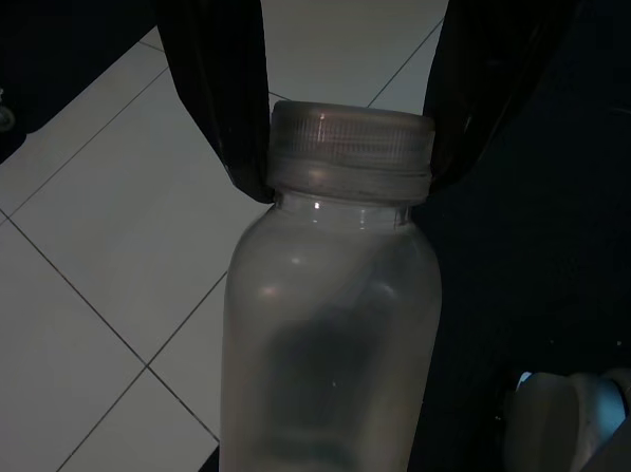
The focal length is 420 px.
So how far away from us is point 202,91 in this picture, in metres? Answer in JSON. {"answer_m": 0.068}
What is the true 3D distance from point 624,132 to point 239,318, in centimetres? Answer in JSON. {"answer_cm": 41.0}
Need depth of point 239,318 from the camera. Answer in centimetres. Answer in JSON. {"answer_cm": 9.7}
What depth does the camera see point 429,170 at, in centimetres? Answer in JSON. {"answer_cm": 8.5}
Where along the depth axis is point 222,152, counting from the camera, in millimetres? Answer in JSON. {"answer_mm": 76}
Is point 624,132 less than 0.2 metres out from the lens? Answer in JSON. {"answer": false}
